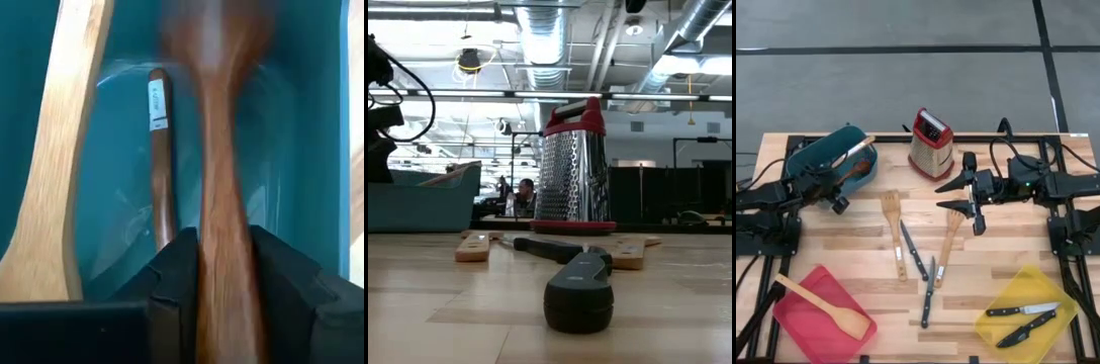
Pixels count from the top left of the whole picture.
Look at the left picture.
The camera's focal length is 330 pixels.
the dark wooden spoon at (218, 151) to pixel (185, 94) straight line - 12.7 cm
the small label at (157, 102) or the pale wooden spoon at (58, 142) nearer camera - the pale wooden spoon
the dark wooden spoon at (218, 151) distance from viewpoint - 9.1 cm
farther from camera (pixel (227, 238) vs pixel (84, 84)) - pixel (84, 84)
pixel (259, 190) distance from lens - 17.9 cm
